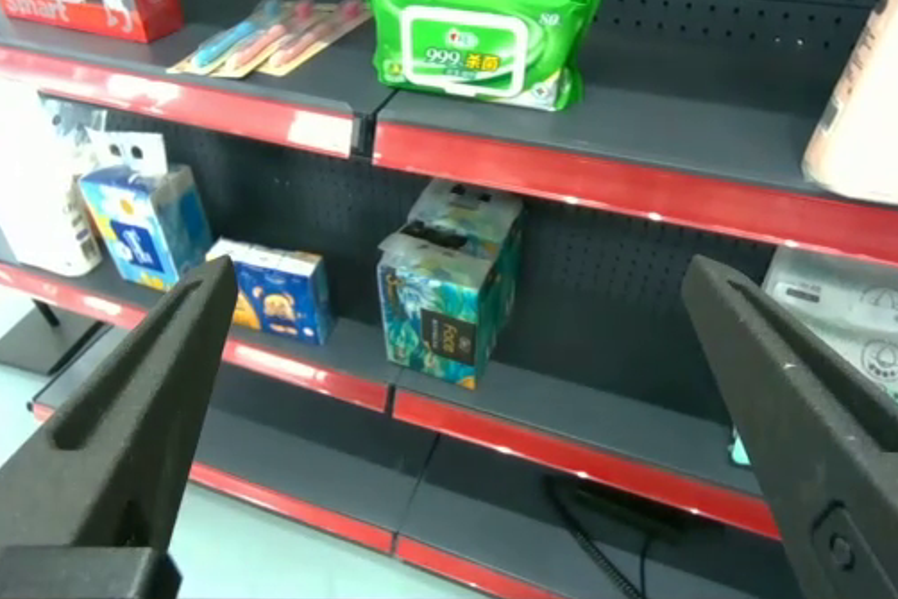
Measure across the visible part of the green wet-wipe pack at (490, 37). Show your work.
Actual span ≈ 17.8 cm
Endpoints: (377, 27), (576, 45)
Span in the image = sqrt((576 - 377)^2 + (45 - 27)^2) = 200 px
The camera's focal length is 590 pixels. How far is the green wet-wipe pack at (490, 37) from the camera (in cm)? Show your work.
Depth = focal length * actual span / span in the image = 590 * 17.8 / 200 = 52.5 cm
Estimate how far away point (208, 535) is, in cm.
105.2
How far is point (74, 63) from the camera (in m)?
0.61
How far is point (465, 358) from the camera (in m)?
0.75
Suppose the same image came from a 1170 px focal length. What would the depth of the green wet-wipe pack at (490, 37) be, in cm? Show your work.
Depth = focal length * actual span / span in the image = 1170 * 17.8 / 200 = 104.1 cm
